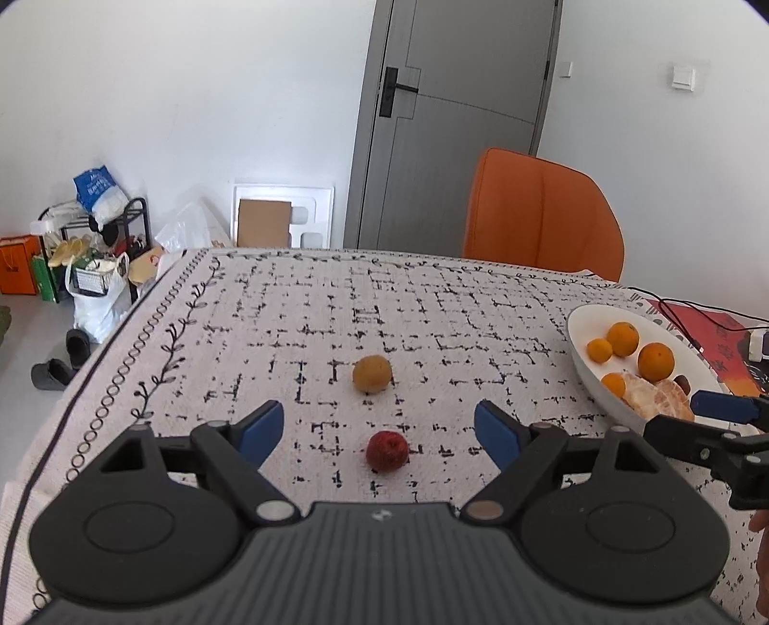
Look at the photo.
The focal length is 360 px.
**Moving the small round orange at (599, 348) which way, left or right, would make it less off-centre in the picture?**
Left

**In a depth map from this camera where larger values mean farther, would the small red fruit at (388, 448) have a smaller value than the small round orange at (599, 348)?**
Yes

**If the round brownish-yellow fruit at (372, 372) tows the small round orange at (599, 348) behind it, which way is the pair heading in the image, right or left?**
Left

**The small orange fruit at (655, 356) would fall on which page of a book spread, right or left, if the image is printed as-is?**
Right

**From the camera's view, which of right or left makes the statement 'the small orange fruit at (655, 356) lies to the ___ of the small red fruit at (388, 448)' true?**
Right

